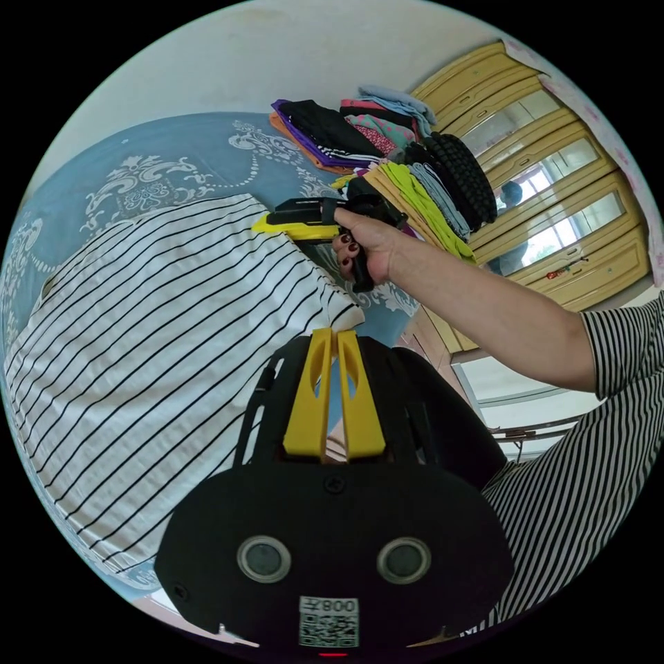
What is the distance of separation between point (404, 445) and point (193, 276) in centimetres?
35.6

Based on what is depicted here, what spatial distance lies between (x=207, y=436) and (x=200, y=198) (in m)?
0.473

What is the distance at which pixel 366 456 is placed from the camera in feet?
0.203

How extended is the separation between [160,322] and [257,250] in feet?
0.708

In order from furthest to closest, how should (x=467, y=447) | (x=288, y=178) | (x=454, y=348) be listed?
(x=454, y=348) > (x=288, y=178) > (x=467, y=447)

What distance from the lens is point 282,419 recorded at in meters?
0.071

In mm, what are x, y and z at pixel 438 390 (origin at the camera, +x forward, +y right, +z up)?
(376, 222, -112)

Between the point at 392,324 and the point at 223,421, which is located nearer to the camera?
the point at 223,421

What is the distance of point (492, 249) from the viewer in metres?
1.283

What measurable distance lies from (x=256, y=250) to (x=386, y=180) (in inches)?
18.54

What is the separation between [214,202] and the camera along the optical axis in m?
0.304

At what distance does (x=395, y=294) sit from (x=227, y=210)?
47.0 cm

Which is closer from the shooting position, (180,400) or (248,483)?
(248,483)

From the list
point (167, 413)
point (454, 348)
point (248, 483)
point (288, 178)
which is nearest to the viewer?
point (248, 483)

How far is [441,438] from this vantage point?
329 mm

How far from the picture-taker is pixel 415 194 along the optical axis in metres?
0.488

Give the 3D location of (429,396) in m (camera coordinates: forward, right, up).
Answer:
(0.372, 0.201, -0.123)

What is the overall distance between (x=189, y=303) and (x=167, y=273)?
0.233 feet

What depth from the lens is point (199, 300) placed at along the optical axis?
0.260 meters

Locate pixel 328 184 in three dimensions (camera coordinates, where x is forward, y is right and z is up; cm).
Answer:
(57.3, -2.2, 55.4)

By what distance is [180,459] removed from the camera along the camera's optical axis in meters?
0.177

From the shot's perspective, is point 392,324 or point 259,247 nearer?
point 259,247

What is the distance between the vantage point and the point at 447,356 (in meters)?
1.873
